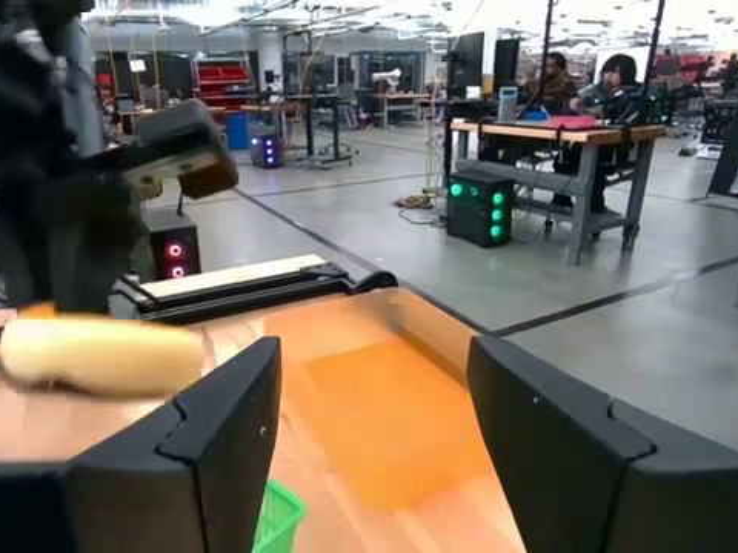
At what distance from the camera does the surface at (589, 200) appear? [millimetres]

The surface at (589, 200) sits about 3153 millimetres away.

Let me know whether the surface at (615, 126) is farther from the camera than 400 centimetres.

No

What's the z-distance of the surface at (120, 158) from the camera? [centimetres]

Roughly 22.9 centimetres.

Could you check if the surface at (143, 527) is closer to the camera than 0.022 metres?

No

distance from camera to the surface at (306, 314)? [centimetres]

I'd say 59.0 centimetres.

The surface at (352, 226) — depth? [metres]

Looks like 3.956 metres.

